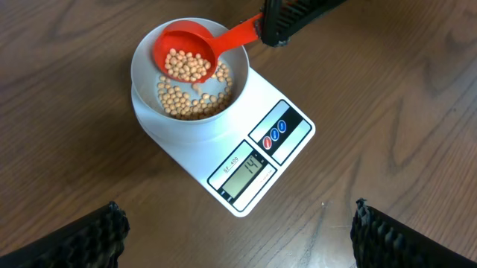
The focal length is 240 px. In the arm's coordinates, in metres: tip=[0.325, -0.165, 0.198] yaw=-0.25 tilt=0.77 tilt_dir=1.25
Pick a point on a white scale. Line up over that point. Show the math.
White scale: at (235, 149)
Where the gripper would land: (227, 213)
Error right in the picture ≈ 0.008 m
Error up in the picture ≈ 0.074 m
Picture right, in the arm's axes = (cos(yaw), sin(yaw)) = (cos(-0.25), sin(-0.25)) = (0.969, -0.247)
Picture up, in the arm's axes = (-sin(yaw), cos(yaw)) = (0.247, 0.969)
Move = error right × picture right + error up × picture up = 0.008 × (0.969, -0.247) + 0.074 × (0.247, 0.969) = (0.026, 0.070) m
Goal = tip + move = (0.325, -0.165) + (0.026, 0.070) = (0.351, -0.095) m
Distance to move = √(0.026² + 0.070²) = 0.075 m
Lined up before the move (within 0.02 m)? 0.075 ≥ 0.02, so no
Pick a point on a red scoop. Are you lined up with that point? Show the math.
Red scoop: at (186, 36)
Where the gripper would land: (227, 213)
Error right in the picture ≈ -0.046 m
Error up in the picture ≈ 0.170 m
Picture right, in the arm's axes = (cos(yaw), sin(yaw)) = (cos(-0.25), sin(-0.25)) = (0.969, -0.247)
Picture up, in the arm's axes = (-sin(yaw), cos(yaw)) = (0.247, 0.969)
Move = error right × picture right + error up × picture up = -0.046 × (0.969, -0.247) + 0.170 × (0.247, 0.969) = (-0.003, 0.176) m
Goal = tip + move = (0.325, -0.165) + (-0.003, 0.176) = (0.322, 0.011) m
Distance to move = √((-0.003)² + 0.176²) = 0.176 m
Lined up (within 0.02 m)? 0.176 ≥ 0.02, so no
